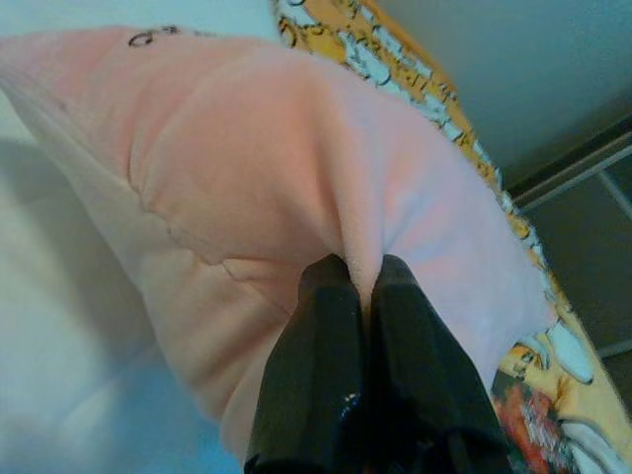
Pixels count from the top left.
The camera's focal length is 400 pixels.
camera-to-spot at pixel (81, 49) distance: 180 mm.
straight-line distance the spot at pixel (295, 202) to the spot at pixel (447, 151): 88 mm.
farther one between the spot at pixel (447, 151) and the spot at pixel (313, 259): The spot at pixel (447, 151).
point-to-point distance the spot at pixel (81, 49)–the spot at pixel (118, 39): 18 mm.
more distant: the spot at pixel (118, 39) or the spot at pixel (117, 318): The spot at pixel (117, 318).
